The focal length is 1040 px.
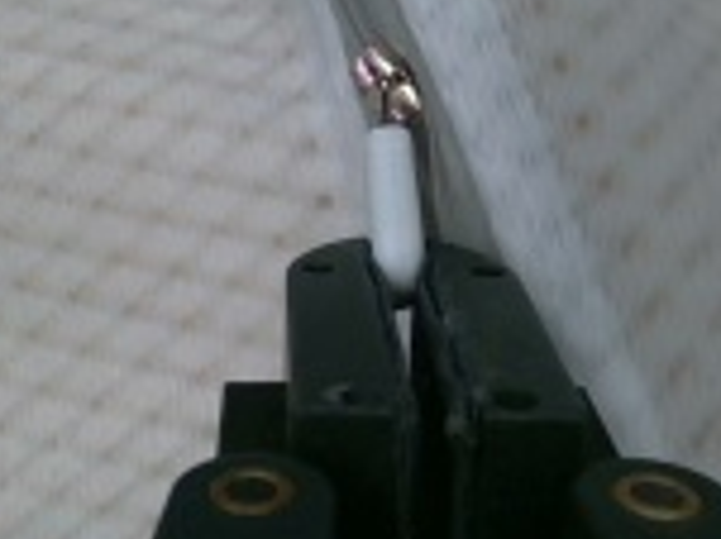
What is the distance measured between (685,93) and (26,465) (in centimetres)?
10.2

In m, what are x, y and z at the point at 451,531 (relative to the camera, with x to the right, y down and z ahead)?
(0.007, 0.019, 0.077)

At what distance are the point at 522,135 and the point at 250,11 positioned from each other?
4.3 centimetres

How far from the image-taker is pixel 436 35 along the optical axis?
0.132 m

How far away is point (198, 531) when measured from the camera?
0.065m

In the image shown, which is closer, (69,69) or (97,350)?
(97,350)

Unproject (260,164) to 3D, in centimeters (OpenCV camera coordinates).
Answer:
(-1.3, -1.3, 13.1)

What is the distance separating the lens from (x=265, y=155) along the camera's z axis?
131 millimetres

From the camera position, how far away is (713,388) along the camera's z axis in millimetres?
118

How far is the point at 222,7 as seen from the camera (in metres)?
0.144

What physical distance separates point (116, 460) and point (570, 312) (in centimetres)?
5.8

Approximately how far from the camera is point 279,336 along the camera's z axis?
121mm

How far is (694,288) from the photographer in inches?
4.83

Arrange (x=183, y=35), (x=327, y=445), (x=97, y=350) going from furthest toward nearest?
(x=183, y=35) > (x=97, y=350) > (x=327, y=445)

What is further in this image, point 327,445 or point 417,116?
point 417,116

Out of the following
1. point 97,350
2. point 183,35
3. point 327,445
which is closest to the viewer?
point 327,445

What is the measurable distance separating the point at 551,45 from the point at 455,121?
0.021 metres

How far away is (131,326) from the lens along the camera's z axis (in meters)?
0.123

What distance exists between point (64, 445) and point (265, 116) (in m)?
0.050

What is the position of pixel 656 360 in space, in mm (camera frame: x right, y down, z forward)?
(33, 10, 119)

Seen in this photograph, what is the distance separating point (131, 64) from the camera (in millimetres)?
143

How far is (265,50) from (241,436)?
0.072 m
